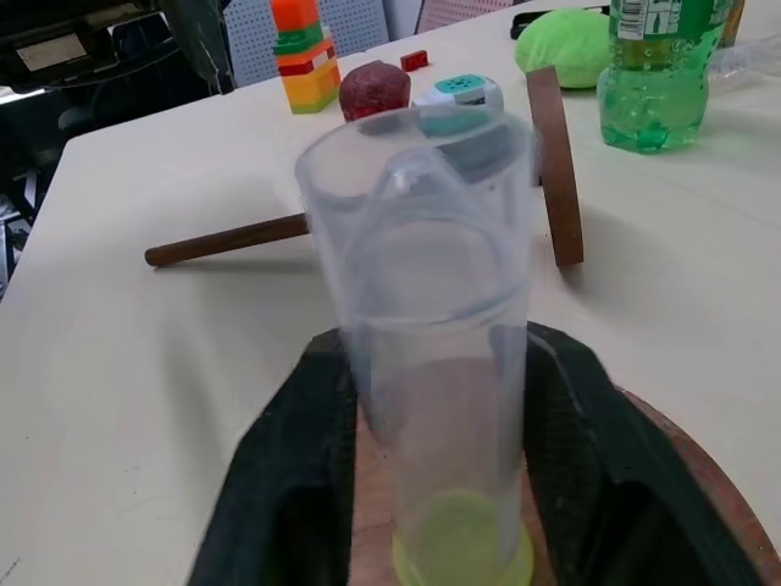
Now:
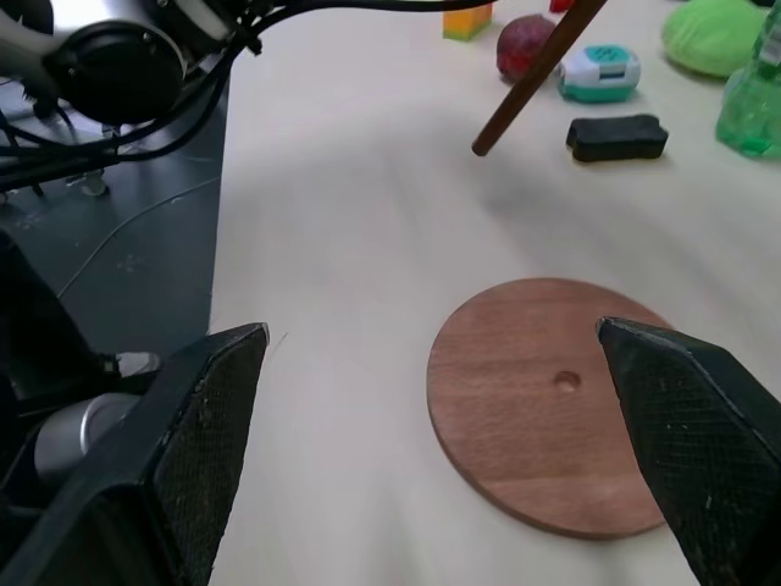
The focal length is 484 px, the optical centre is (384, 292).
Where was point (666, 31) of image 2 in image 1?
[520, 55]
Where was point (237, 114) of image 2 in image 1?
[34, 236]
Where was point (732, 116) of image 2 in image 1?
[615, 114]
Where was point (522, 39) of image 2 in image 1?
[363, 86]
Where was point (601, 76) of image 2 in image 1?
[457, 103]
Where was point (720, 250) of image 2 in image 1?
[655, 267]
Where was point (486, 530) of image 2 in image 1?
out of view
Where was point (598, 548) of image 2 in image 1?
out of view
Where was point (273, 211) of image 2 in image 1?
[47, 352]
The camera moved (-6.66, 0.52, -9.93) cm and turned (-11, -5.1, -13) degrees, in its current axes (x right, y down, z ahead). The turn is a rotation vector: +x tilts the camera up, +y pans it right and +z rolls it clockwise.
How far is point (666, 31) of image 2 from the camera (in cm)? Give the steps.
Match in image 1: (520, 55)
Lens distortion: small
Without the rotation = (520, 55) rotated by (11, 5.1, 13) degrees = (658, -35)
Disparity in y = -35 - 31 = -66 px
Pixels from centre = -35 - 292 = -327 px
Depth = (focal length × move down - pixels from centre × move ahead) / disparity = (484 × 0.52 - (-327) × (-9.93)) / (-66) = (251.68 - 3247.11) / (-66) = -2995.43 / (-66) = 45.4 cm
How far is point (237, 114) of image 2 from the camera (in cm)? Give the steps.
Match in image 1: (34, 236)
Lens distortion: small
Without the rotation = (34, 236) rotated by (11, 5.1, 13) degrees = (110, 71)
Disparity in x = 110 - 237 = -127 px
Pixels from centre = 110 - 384 = -274 px
Depth = (focal length × move right - pixels from centre × move ahead) / disparity = (484 × (-6.66) - (-274) × (-9.93)) / (-127) = (-3223.44 - 2720.82) / (-127) = -5944.26 / (-127) = 46.8 cm
